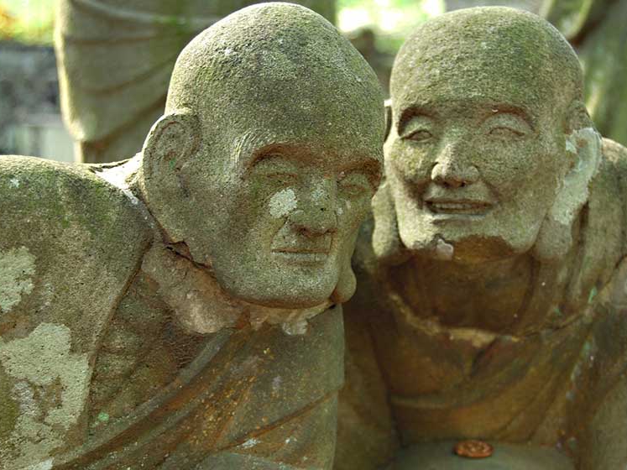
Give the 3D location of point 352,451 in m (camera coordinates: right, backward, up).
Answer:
(0.09, -2.49, -0.50)

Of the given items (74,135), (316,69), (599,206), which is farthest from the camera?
(74,135)

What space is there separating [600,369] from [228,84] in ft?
3.61

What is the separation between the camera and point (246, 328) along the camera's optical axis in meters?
1.87

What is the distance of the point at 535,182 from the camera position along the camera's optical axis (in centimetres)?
202

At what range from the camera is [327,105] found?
5.58 feet

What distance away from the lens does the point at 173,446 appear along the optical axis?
1841 mm

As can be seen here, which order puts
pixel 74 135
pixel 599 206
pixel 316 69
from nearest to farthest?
pixel 316 69 → pixel 599 206 → pixel 74 135

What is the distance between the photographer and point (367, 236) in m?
2.28

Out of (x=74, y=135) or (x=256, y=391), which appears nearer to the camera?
(x=256, y=391)

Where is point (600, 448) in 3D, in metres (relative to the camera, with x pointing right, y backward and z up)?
(0.62, -2.31, -0.46)

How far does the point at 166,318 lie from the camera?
181 cm

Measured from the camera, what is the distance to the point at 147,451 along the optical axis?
1814mm

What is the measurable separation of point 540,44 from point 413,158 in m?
0.32

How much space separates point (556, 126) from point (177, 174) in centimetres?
74

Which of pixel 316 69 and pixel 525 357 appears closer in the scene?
pixel 316 69

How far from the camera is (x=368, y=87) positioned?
177cm

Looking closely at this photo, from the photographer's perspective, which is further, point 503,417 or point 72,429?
point 503,417

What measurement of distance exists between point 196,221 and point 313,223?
20 centimetres

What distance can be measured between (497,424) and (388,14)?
8.07 m

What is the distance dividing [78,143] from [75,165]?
2.16 meters

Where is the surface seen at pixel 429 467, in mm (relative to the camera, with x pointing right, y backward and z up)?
(260, -2421, -521)

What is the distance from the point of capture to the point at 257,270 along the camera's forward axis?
1734 mm
